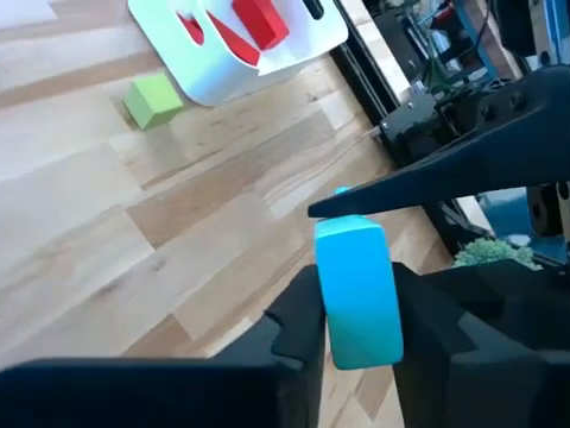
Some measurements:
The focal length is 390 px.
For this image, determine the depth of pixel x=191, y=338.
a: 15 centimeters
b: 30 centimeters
b
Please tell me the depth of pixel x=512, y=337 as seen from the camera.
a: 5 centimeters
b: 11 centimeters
b
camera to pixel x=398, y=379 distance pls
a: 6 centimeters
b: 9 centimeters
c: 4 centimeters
b
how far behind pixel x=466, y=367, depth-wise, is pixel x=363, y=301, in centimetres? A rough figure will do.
2 centimeters
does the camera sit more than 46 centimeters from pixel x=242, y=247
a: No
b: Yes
a
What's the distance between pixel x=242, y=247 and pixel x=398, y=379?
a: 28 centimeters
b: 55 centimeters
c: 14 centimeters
a
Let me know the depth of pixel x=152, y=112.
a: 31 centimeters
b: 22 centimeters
a
